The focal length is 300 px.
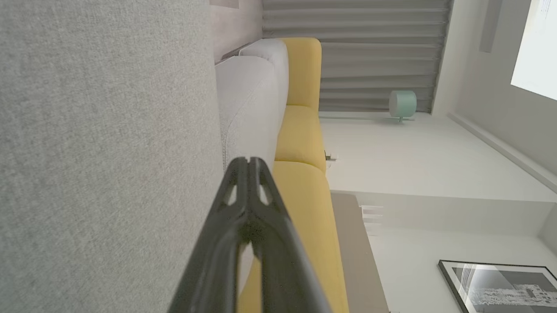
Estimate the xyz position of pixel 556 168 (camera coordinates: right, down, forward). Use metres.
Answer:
(2.071, 0.087, 2.351)

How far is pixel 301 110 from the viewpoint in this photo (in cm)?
275.0

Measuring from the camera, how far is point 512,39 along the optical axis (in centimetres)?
281.0

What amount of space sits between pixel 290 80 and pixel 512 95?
2.005 m

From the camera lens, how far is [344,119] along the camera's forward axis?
141.05 inches

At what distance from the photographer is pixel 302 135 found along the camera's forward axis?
2159 mm

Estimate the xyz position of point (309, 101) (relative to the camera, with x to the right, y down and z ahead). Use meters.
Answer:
(0.289, -0.527, 2.882)

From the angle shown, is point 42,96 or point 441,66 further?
point 441,66

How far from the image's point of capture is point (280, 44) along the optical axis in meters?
2.395

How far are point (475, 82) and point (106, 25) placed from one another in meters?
3.927

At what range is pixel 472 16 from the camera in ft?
10.698

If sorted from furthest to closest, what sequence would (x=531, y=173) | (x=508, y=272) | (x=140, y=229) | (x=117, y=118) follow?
(x=531, y=173), (x=508, y=272), (x=140, y=229), (x=117, y=118)

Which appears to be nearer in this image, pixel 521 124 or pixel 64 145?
pixel 64 145

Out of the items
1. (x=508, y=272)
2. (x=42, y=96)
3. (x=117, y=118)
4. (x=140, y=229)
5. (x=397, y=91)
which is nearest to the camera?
(x=42, y=96)

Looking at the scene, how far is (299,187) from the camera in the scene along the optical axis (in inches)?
60.97

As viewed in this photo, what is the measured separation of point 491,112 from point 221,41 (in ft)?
9.212

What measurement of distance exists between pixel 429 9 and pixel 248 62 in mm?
2909

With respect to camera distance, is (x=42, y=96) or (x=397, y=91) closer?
(x=42, y=96)

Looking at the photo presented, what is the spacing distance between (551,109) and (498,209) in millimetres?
1019

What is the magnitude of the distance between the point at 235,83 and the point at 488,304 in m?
1.800

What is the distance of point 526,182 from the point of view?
2.274 meters

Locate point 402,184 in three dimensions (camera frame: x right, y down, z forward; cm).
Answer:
(87.0, 19.4, 220.7)

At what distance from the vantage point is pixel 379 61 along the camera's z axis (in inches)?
140.91
